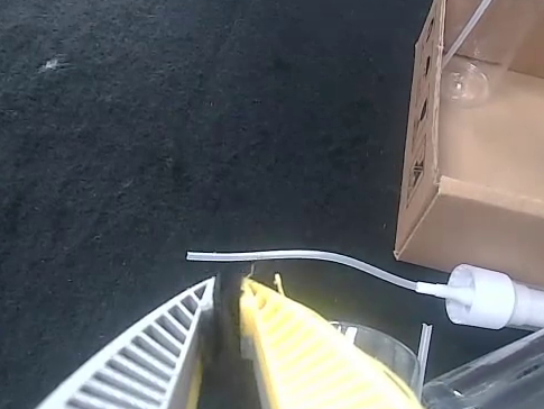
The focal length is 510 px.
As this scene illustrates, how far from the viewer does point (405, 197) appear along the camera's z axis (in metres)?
0.237

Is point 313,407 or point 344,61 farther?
point 344,61

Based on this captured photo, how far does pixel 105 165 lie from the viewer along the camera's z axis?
0.811 feet

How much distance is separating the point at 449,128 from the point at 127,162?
16.6 centimetres

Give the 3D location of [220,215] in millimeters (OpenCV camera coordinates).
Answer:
(-24, 5, 233)

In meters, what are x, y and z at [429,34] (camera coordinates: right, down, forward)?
(0.087, -0.094, 0.282)

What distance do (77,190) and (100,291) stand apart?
0.054 m

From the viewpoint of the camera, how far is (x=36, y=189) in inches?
9.39

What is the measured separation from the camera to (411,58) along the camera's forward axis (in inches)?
12.33

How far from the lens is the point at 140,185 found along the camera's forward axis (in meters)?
0.242

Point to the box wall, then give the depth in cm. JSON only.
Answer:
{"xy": [508, 220], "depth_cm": 18.1}

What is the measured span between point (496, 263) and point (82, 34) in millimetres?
255

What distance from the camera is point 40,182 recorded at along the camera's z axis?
241mm

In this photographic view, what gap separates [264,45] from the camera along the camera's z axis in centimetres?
30.6

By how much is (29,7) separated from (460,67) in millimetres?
260

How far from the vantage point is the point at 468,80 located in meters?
0.287

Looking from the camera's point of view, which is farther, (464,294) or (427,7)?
(427,7)

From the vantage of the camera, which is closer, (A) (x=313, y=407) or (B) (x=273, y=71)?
(A) (x=313, y=407)
